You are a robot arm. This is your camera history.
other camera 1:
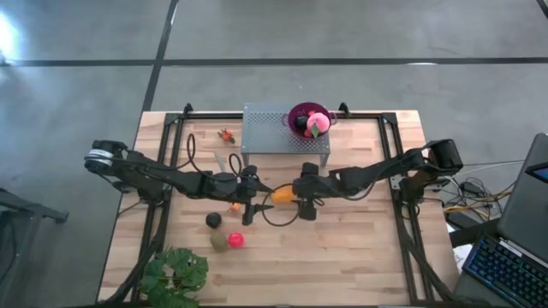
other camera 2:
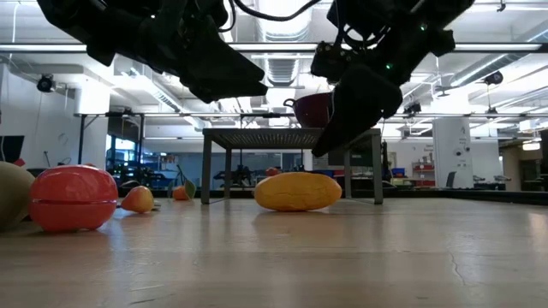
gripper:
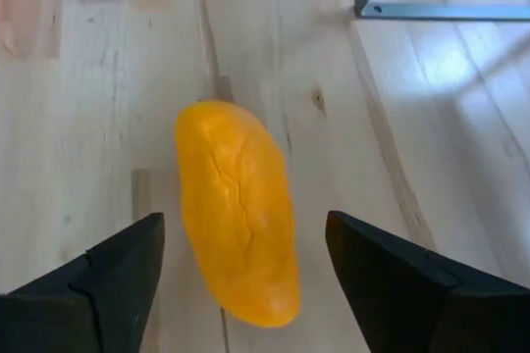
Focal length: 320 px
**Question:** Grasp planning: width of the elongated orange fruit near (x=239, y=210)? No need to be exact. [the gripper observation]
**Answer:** 5 cm

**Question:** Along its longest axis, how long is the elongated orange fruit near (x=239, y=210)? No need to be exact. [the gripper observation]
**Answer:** 11 cm

